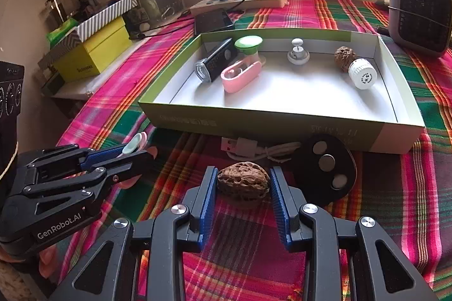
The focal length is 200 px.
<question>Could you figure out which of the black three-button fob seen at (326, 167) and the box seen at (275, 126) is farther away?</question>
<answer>box</answer>
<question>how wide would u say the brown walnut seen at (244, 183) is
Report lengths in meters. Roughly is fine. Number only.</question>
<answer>0.03</answer>
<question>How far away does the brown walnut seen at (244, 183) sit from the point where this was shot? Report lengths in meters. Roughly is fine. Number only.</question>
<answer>0.11</answer>
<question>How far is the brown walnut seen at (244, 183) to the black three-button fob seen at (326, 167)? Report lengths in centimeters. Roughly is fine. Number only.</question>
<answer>5</answer>
